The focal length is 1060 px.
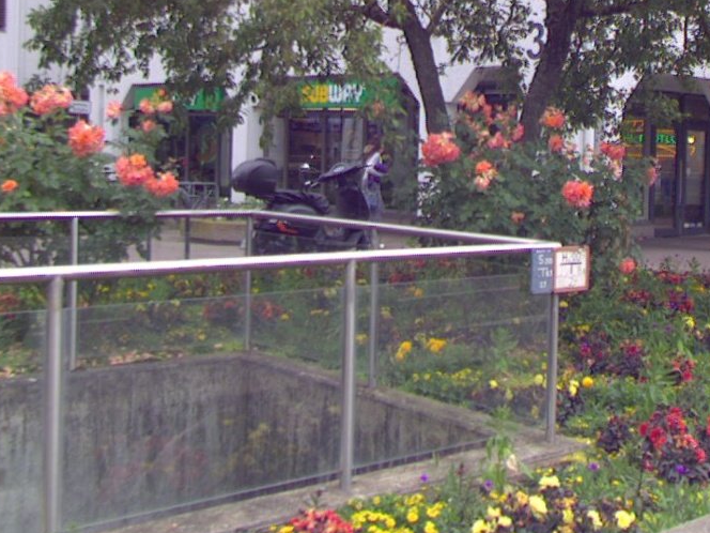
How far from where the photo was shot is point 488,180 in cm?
641

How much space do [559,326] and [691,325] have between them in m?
1.15

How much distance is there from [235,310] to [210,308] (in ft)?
0.60

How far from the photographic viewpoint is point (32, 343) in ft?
23.0

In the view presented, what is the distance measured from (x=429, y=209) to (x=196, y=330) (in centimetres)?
176

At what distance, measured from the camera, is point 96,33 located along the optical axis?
10253mm

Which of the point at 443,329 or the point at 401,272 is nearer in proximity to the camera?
the point at 443,329

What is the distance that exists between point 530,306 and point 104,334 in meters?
3.14

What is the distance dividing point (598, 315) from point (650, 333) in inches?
18.8

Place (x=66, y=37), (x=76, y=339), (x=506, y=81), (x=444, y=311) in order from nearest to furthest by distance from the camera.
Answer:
(x=76, y=339) → (x=444, y=311) → (x=506, y=81) → (x=66, y=37)

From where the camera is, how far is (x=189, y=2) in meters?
8.79

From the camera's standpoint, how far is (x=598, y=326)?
6880 mm

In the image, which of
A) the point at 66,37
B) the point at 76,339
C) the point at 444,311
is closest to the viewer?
the point at 76,339

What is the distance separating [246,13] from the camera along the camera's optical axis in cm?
701

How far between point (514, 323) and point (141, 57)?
5075 millimetres

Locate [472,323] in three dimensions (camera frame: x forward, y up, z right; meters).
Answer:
(7.59, -0.39, 0.84)

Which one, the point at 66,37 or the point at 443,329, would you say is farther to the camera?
the point at 66,37

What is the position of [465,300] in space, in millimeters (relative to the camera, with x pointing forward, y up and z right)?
(7249, -214, 758)

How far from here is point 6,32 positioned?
27263mm

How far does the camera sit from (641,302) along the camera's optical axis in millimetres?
7575

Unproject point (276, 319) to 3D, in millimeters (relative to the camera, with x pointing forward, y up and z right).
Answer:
(7512, -347, -540)

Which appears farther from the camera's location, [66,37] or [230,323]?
[66,37]

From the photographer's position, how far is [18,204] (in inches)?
250
